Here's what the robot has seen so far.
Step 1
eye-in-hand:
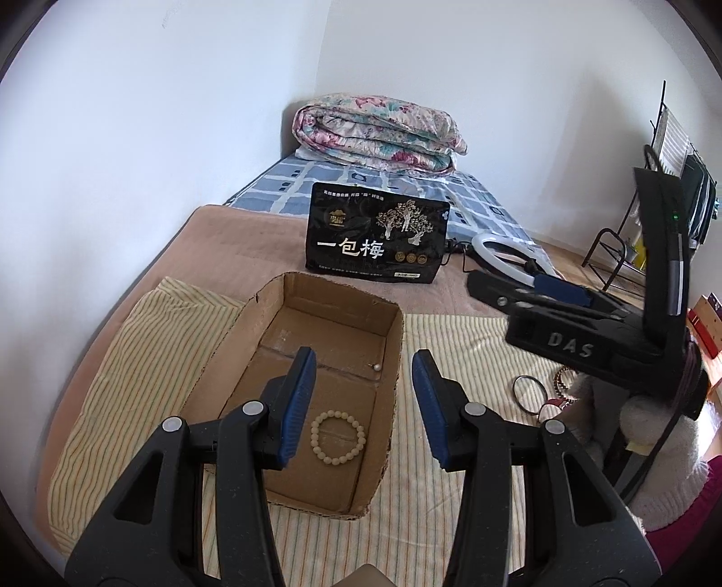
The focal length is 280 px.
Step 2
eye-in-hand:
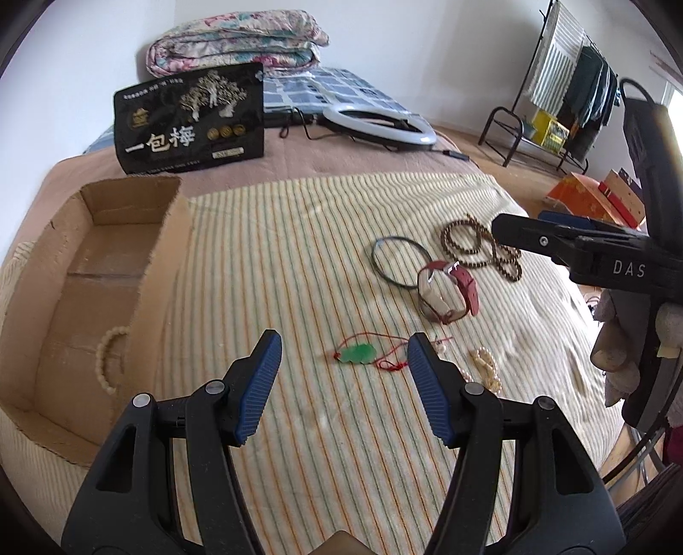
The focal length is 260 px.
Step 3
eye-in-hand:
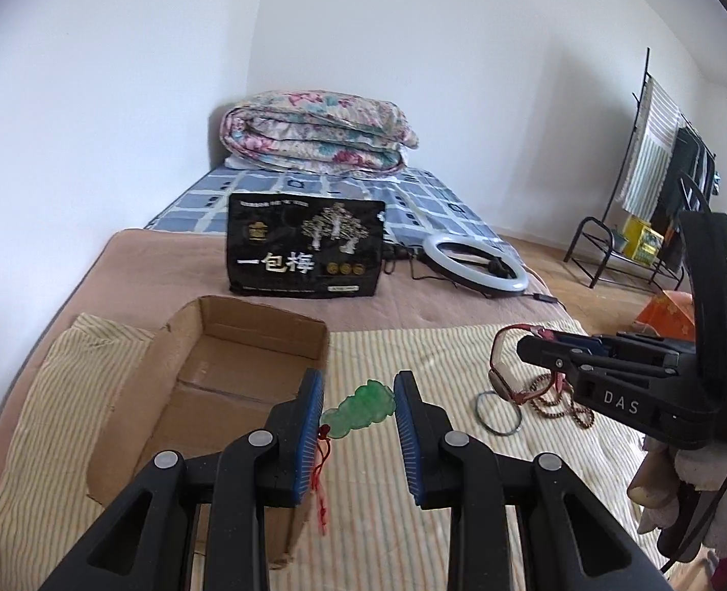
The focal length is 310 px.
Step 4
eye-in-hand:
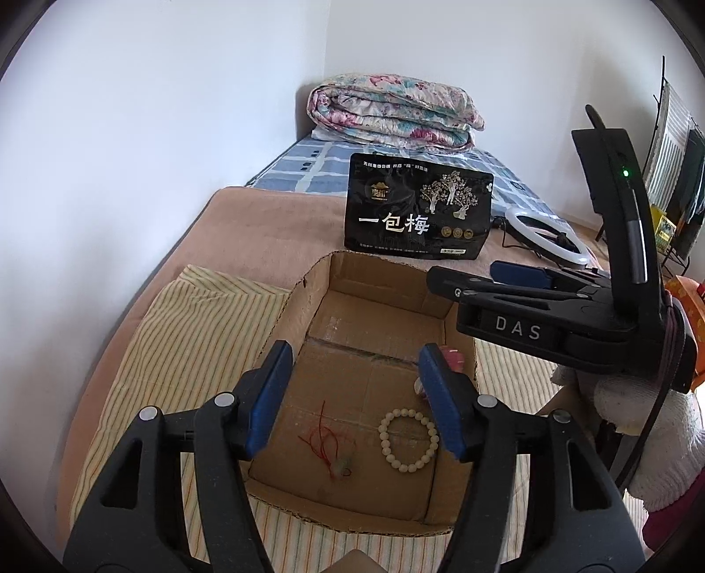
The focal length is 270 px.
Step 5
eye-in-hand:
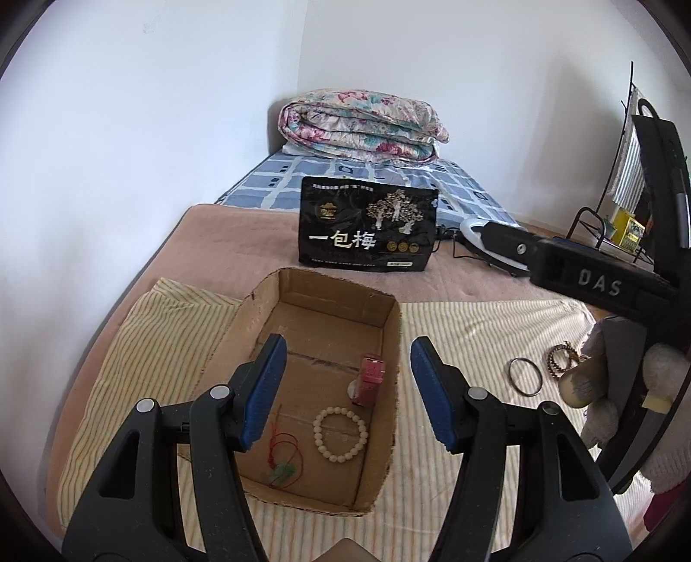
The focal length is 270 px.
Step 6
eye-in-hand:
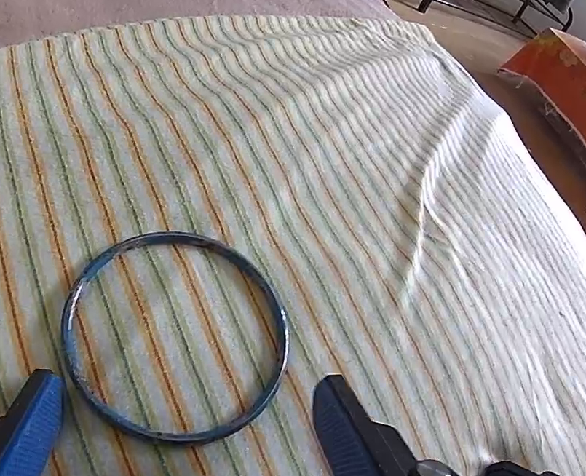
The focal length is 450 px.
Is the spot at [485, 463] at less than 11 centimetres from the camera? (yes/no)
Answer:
No.
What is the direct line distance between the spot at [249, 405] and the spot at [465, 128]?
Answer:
24.1 centimetres.
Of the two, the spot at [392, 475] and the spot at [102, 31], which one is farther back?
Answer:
The spot at [102, 31].
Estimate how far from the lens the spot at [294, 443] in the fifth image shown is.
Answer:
22.1 centimetres.
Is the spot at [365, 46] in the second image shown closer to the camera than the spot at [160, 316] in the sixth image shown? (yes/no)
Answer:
No.
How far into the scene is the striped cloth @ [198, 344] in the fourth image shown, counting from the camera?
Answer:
26.0 centimetres.
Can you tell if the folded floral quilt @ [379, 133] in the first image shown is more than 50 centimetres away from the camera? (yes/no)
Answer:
Yes.
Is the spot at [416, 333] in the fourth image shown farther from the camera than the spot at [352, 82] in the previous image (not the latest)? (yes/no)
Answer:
No.
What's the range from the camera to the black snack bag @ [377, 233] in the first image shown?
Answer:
46.0 centimetres.
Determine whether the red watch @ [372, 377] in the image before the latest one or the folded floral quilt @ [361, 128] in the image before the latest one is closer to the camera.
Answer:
The red watch.
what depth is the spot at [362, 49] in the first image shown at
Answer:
112.8 centimetres.
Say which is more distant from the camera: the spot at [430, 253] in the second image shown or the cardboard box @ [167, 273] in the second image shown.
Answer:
The spot at [430, 253] in the second image shown.
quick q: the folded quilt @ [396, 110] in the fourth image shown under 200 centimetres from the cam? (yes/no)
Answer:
Yes.
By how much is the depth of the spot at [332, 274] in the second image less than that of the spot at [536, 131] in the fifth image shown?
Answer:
105.6 centimetres.
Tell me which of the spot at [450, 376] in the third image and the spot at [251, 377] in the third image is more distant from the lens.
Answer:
The spot at [450, 376] in the third image.
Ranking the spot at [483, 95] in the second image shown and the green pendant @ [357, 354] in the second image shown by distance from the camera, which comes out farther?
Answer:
The spot at [483, 95] in the second image shown.
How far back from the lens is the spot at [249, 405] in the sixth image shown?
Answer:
12.8 centimetres.
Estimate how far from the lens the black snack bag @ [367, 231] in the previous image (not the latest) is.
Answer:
44.6 centimetres.
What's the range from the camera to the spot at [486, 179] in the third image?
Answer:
170.7 centimetres.
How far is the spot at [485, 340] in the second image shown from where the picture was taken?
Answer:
22.8 centimetres.
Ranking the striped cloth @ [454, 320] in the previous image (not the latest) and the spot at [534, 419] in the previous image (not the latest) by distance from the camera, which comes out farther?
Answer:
The striped cloth @ [454, 320] in the previous image (not the latest).
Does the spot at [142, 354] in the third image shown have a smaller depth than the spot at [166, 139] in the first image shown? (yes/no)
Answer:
Yes.
